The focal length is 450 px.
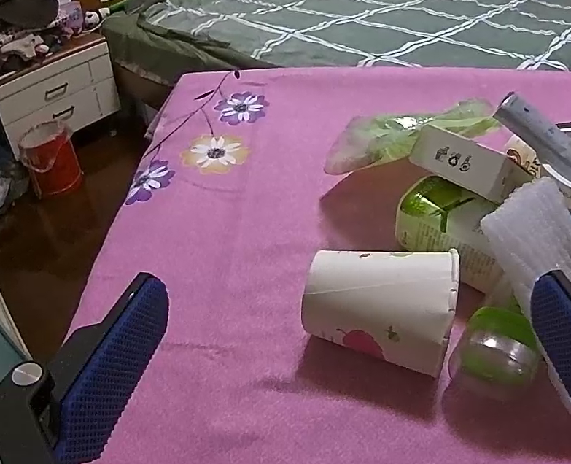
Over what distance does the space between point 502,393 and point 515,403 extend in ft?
0.062

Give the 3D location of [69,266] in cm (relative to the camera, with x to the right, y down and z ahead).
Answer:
(-75.8, 14.5, 145.1)

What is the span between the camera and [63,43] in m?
1.723

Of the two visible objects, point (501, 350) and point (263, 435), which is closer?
point (501, 350)

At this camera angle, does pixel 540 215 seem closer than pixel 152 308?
No

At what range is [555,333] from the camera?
3.56 inches

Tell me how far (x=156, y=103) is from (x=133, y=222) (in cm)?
149.5

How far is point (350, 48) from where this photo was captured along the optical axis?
3.808 feet

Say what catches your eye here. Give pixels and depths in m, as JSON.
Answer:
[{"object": "table", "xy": [239, 441], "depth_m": 0.238}, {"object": "cup", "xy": [381, 309], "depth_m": 0.243}]

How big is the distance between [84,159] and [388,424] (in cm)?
203.7

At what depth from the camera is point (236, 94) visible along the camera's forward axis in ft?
1.798

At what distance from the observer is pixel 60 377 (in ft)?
0.251

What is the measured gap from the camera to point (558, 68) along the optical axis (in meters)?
0.949

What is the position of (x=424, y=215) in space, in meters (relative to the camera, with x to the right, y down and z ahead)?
(0.095, -0.010, 0.297)

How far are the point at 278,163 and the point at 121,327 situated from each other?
0.364 m

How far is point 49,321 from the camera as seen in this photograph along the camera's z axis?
1.276m

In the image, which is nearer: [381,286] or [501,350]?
[501,350]

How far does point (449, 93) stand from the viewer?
508mm
